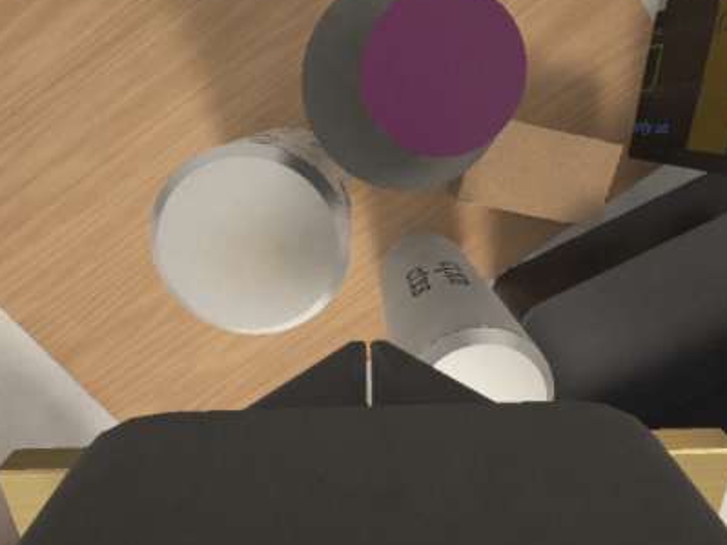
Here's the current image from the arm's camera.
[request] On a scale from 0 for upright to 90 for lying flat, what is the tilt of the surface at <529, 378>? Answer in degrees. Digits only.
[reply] 89
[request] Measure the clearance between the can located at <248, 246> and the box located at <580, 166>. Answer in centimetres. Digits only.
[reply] 6
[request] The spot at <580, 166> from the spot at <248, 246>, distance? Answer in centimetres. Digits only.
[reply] 18
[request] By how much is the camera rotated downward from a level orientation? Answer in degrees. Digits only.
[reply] 70
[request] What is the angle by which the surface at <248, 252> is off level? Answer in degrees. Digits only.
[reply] 0
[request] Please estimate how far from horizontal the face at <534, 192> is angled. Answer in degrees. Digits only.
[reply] 0
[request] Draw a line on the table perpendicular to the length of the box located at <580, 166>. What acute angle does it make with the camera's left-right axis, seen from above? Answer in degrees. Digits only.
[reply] 73
